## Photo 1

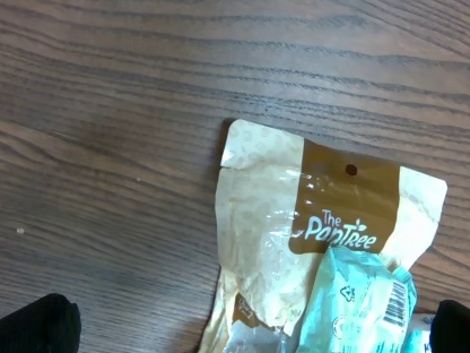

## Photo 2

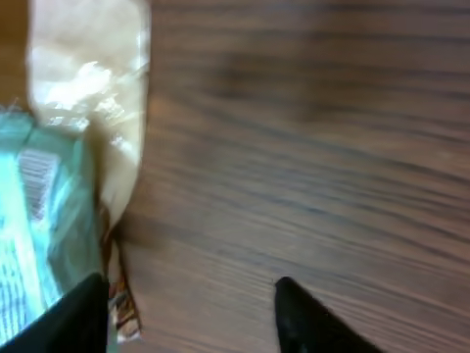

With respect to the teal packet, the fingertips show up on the right side of the frame.
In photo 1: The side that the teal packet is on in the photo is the right.
